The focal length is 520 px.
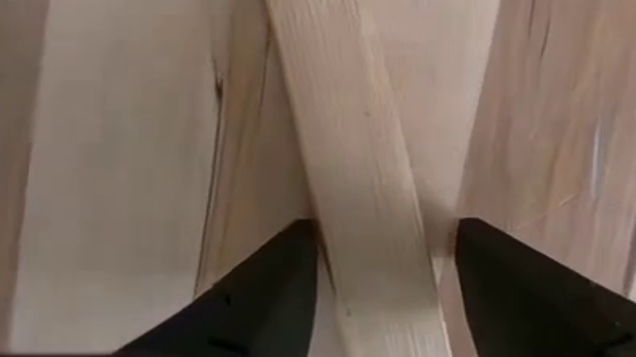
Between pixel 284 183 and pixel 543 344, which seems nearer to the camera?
pixel 543 344

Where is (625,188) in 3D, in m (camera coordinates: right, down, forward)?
(0.061, 0.002, 0.100)

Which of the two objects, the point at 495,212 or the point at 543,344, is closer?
the point at 543,344

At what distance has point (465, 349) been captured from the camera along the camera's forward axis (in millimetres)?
102

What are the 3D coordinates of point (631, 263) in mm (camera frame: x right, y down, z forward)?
(64, 17, 103)

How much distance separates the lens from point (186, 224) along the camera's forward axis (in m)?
0.09

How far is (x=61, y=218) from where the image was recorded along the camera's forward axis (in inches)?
3.71

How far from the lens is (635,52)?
3.70 inches

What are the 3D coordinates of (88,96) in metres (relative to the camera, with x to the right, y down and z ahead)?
(-0.039, -0.014, 0.090)

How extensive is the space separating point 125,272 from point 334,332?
0.130 ft

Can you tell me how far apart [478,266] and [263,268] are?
3.8 centimetres

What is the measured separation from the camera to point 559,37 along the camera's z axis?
0.304 ft

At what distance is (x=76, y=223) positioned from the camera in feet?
0.31

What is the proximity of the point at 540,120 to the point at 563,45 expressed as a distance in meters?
0.01

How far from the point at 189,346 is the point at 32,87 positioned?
0.190 ft

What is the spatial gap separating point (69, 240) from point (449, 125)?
71 millimetres

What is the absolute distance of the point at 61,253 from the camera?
96mm

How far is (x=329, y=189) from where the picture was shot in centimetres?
9.2

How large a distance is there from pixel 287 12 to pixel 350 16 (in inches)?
0.42

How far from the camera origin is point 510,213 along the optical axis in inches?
3.91
